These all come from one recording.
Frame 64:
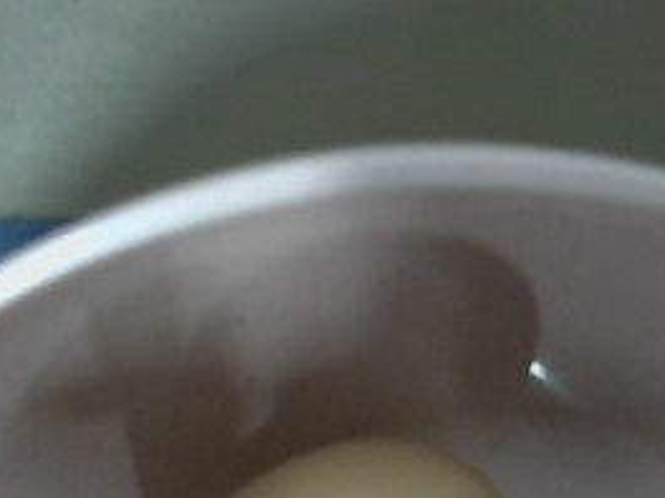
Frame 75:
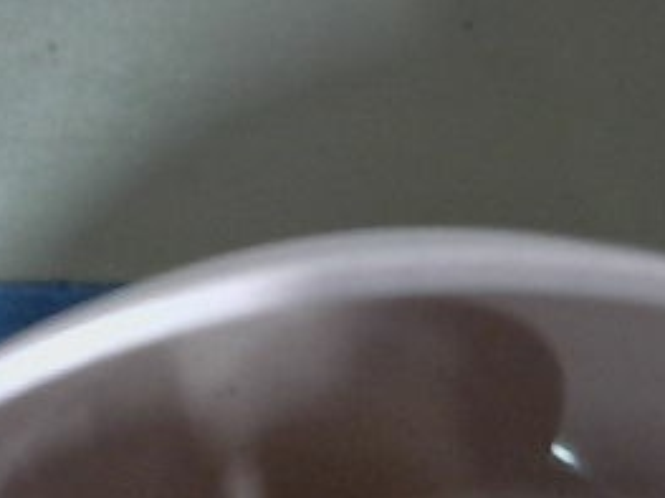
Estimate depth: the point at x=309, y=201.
152 mm
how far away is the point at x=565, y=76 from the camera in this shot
150 mm
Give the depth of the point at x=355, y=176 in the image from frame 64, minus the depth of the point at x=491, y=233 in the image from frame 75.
-63 mm
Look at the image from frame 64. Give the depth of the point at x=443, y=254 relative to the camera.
149 mm
